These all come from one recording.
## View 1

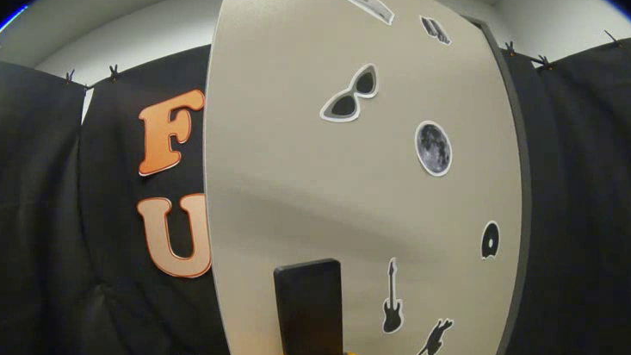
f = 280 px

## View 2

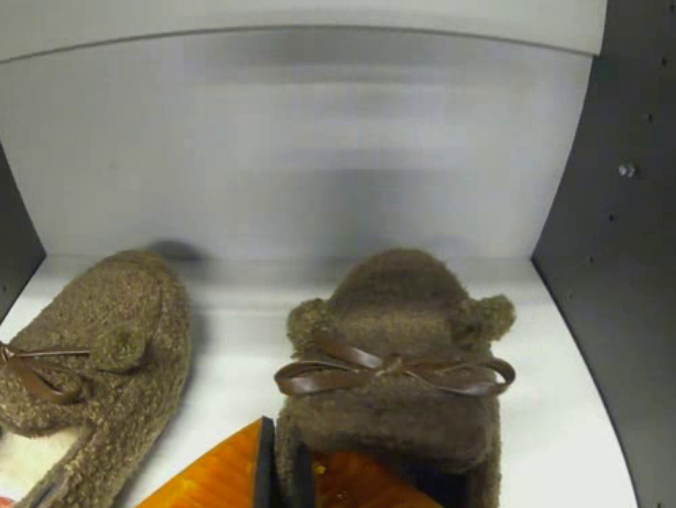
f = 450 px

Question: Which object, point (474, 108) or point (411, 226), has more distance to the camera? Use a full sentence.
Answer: Comparing point (474, 108) with point (411, 226), the object at greater depth is point (411, 226).

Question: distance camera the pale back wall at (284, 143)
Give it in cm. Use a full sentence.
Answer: The pale back wall at (284, 143) has a depth from the camera of 21.7cm.

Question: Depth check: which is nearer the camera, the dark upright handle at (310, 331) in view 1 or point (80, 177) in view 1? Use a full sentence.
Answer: Measured from the camera, the closer of the dark upright handle at (310, 331) in view 1 and point (80, 177) in view 1 is the dark upright handle at (310, 331) in view 1.

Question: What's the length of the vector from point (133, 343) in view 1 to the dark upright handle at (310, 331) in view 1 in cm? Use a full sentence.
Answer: The dark upright handle at (310, 331) in view 1 lies at a distance from point (133, 343) in view 1 of about 106.6cm.

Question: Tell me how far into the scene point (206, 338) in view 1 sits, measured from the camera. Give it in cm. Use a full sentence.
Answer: The image puts point (206, 338) in view 1 at a depth of 72.3cm.

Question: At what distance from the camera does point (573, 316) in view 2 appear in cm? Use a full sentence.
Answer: The estimated depth of point (573, 316) in view 2 from the camera is 22.8cm.

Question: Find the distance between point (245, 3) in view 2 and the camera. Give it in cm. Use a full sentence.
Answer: The depth of point (245, 3) in view 2 is 16.7cm.

